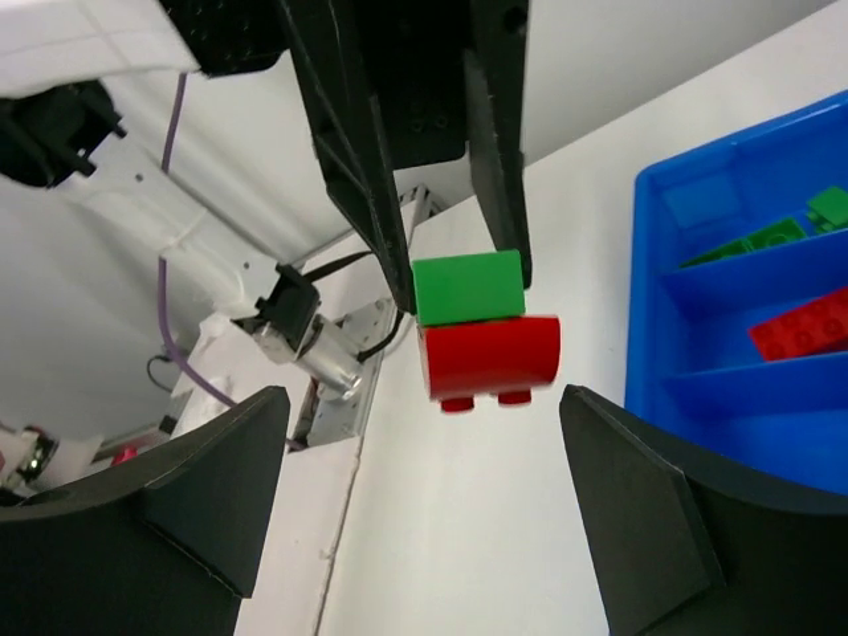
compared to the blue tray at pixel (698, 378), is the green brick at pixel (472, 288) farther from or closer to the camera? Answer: closer
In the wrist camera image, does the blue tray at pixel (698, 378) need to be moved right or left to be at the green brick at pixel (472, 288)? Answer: left
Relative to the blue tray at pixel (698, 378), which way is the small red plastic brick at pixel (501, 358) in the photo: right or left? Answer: left
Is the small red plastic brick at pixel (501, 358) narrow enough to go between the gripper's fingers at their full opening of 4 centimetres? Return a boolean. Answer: true
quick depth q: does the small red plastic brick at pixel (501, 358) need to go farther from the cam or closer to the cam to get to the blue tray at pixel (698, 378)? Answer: farther
